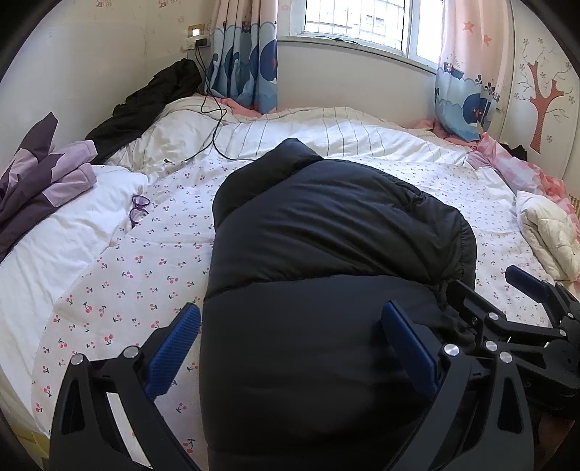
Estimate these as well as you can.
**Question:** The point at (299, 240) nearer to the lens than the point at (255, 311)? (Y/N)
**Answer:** N

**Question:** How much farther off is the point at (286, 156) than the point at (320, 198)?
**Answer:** About 6.4 cm

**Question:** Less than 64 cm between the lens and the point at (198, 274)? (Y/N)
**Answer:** Y

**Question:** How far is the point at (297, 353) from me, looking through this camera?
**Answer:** About 11.8 cm

